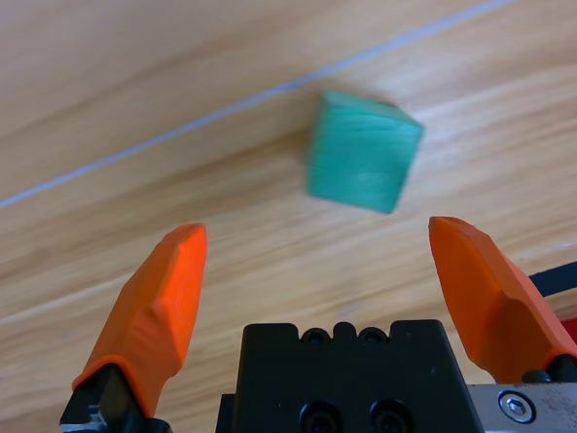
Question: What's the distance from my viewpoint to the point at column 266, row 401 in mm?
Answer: 66 millimetres

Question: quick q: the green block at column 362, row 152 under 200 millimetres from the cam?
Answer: yes

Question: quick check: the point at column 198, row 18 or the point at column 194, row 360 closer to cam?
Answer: the point at column 198, row 18

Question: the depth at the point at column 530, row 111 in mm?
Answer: 196 millimetres

